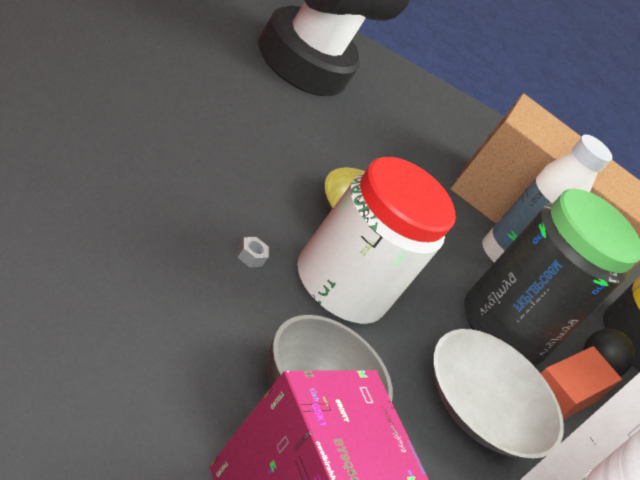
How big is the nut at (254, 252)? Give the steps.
Real span: about 2.1 cm
Opposite edges: (238, 252), (267, 252)
Span in pixels = 267 - 238 = 29 px
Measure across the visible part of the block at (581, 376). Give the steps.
Real span: about 3.9 cm
Opposite edges: (571, 356), (593, 402)
Span in pixels = sqrt((593 - 571)^2 + (402 - 356)^2) = 51 px
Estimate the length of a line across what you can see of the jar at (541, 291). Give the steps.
Real span: about 13.0 cm
Opposite edges: (499, 338), (615, 209)
Span in pixels = sqrt((615 - 499)^2 + (338 - 209)^2) = 173 px
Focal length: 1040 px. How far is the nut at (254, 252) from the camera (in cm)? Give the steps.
Distance from the camera = focal length * real span / span in pixels = 1040 * 2.1 / 29 = 75.3 cm
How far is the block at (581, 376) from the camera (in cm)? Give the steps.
Distance from the camera = focal length * real span / span in pixels = 1040 * 3.9 / 51 = 79.5 cm
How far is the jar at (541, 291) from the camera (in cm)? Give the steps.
Distance from the camera = focal length * real span / span in pixels = 1040 * 13.0 / 173 = 78.2 cm
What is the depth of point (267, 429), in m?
0.544
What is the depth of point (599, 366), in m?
0.813
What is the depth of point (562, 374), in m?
0.779
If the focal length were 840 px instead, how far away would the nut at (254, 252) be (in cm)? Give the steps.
Distance from the camera = focal length * real span / span in pixels = 840 * 2.1 / 29 = 60.8 cm
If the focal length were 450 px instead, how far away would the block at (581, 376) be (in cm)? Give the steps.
Distance from the camera = focal length * real span / span in pixels = 450 * 3.9 / 51 = 34.4 cm
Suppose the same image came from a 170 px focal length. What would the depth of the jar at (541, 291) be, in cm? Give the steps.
Distance from the camera = focal length * real span / span in pixels = 170 * 13.0 / 173 = 12.8 cm
